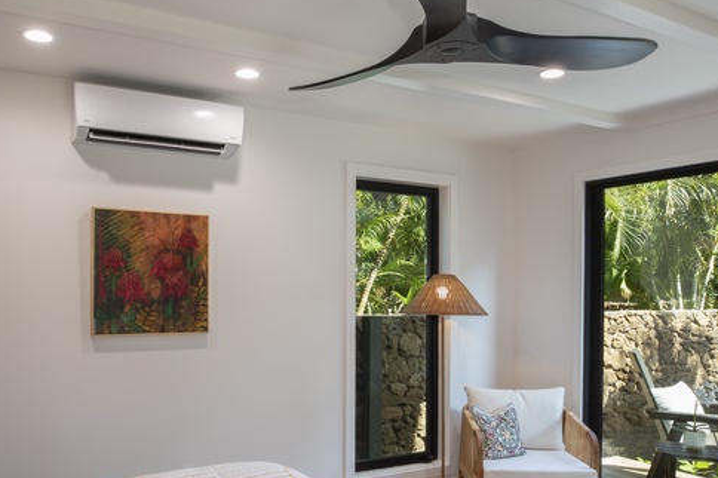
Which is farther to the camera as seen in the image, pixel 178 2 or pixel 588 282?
pixel 588 282

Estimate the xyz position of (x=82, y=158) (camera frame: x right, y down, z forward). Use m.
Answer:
(-1.44, -0.41, 3.38)

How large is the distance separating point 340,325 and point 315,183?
3.01ft

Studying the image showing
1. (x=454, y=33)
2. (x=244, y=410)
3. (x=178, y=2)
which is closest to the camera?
(x=454, y=33)

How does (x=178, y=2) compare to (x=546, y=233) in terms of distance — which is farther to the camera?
(x=546, y=233)

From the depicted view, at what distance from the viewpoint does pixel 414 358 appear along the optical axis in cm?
465

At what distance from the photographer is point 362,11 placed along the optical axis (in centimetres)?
270

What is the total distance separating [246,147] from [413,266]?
152 centimetres

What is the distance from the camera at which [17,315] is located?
314cm

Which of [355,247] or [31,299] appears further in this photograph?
[355,247]

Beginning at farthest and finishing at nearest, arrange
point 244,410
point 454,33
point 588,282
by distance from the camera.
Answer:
point 588,282
point 244,410
point 454,33

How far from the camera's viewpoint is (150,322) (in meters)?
3.46

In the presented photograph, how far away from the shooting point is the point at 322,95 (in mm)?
3736

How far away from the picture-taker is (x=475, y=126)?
4.46 metres

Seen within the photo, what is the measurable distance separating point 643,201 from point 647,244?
11.2 inches

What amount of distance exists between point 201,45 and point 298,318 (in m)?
1.77

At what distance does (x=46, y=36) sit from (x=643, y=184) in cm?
361

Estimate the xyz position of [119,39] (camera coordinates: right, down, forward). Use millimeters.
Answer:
(-1027, -837, 2853)

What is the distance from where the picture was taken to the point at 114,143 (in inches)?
132

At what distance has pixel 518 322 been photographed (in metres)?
5.00

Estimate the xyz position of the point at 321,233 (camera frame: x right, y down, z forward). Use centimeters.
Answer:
(-25, -2, 414)

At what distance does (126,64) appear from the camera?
125 inches

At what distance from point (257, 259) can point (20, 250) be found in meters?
1.29
